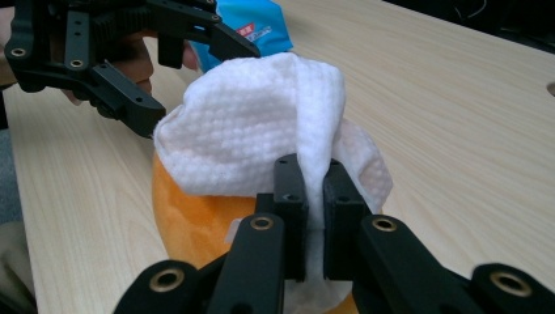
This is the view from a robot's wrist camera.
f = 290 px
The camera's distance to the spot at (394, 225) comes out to 6.8 cm.
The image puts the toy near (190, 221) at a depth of 11.5 cm.
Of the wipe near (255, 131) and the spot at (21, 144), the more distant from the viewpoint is the spot at (21, 144).
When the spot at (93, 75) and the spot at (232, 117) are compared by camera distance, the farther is the spot at (93, 75).
